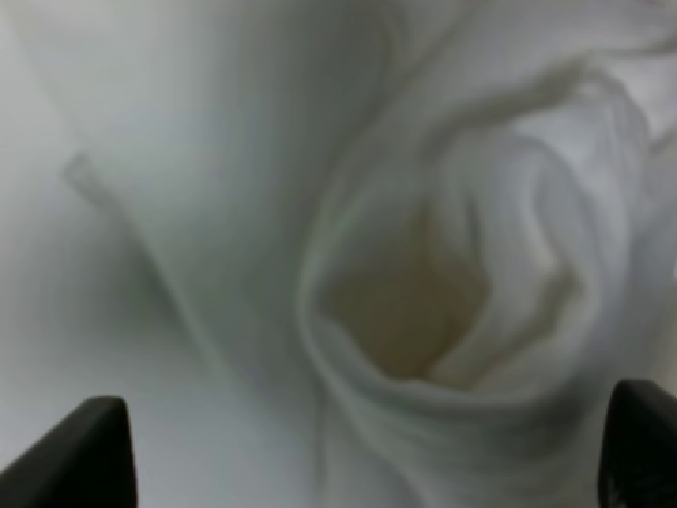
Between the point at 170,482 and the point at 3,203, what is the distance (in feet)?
0.26

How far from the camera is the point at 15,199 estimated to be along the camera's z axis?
0.627 ft

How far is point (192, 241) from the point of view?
0.22 m

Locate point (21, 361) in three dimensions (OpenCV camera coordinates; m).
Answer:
(-0.074, 0.025, 0.193)

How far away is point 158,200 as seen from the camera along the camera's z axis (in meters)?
0.21

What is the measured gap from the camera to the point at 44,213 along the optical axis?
0.638 feet

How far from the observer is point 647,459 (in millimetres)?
105

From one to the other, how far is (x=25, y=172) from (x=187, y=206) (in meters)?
0.04

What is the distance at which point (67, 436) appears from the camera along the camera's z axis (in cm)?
10.8

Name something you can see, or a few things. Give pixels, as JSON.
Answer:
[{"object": "cloth", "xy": [463, 288]}]

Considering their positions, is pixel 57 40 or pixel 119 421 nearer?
pixel 119 421

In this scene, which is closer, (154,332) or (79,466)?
(79,466)

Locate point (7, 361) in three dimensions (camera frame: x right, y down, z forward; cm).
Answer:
(-7.6, 2.5, 19.1)

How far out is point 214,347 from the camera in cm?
21.9

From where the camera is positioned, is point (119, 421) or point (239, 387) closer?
point (119, 421)

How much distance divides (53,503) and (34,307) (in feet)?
0.36

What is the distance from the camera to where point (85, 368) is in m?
0.20
